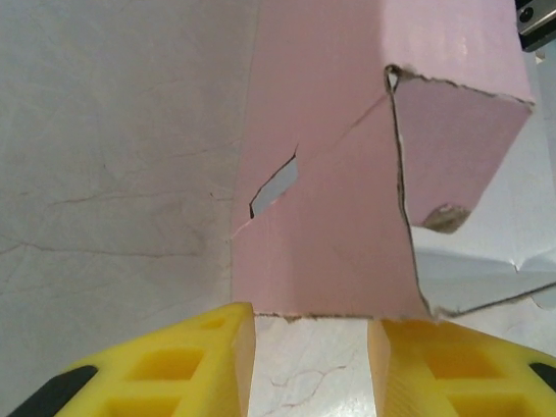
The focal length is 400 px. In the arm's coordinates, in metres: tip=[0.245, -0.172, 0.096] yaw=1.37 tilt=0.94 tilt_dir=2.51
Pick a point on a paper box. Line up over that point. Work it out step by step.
Paper box: at (324, 111)
Where the gripper would land: (211, 327)
Offset right in the picture ≈ -0.011 m, ignoring height (the point only appears right of the landing spot because of the viewpoint)
Offset up in the picture ≈ 0.041 m
Picture right, in the arm's axes = (cos(yaw), sin(yaw)) = (cos(1.37), sin(1.37)) = (0.199, 0.980)
Picture up, in the arm's axes = (-sin(yaw), cos(yaw)) = (-0.980, 0.199)
Move = offset right × picture right + offset up × picture up = -0.011 × (0.199, 0.980) + 0.041 × (-0.980, 0.199) = (-0.042, -0.003) m
New position = tip + move = (0.245, -0.172) + (-0.042, -0.003) = (0.203, -0.175) m
Distance to move = √((-0.042)² + (-0.003)²) = 0.042 m
Lined up before moving (within 0.02 m)? 0.042 ≥ 0.02, so no
